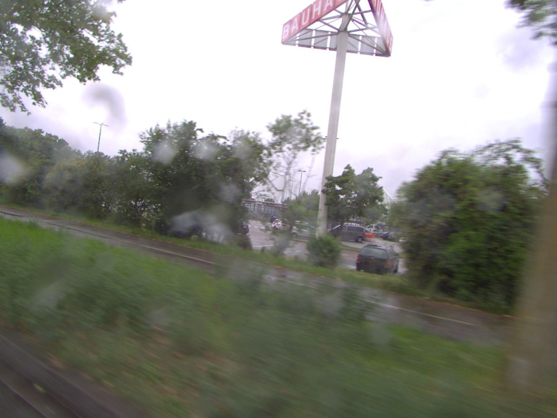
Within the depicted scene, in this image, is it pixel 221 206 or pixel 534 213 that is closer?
pixel 534 213

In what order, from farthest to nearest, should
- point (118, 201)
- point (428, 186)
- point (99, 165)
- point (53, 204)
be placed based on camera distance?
point (53, 204), point (99, 165), point (118, 201), point (428, 186)

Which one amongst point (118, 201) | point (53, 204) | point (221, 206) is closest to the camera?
point (221, 206)

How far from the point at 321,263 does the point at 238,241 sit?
349 cm

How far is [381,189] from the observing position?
104 feet

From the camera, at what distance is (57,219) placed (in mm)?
15979

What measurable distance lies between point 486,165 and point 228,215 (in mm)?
10389

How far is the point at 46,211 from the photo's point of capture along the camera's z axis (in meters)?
18.9

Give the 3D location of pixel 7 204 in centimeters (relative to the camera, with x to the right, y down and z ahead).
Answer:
(-1757, -30, 2135)

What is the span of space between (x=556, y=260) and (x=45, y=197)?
24.1 meters

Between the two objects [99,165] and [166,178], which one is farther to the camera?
[99,165]

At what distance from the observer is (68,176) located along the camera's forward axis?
18820 mm

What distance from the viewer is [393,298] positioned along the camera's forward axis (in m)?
7.95

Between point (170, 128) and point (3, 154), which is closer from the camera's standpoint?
point (170, 128)

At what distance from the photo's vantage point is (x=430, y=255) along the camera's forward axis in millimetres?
9281

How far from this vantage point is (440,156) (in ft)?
32.8

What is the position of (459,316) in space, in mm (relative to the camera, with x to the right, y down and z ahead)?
(3639, 2084, 7101)

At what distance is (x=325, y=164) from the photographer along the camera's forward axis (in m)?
31.6

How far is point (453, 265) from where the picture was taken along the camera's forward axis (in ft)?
28.9

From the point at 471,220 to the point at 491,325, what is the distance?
2.34 m

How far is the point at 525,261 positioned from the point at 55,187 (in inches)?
843

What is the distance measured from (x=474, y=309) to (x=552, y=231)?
6277 millimetres

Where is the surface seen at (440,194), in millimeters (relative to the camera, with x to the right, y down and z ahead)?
(4305, -379, 9419)
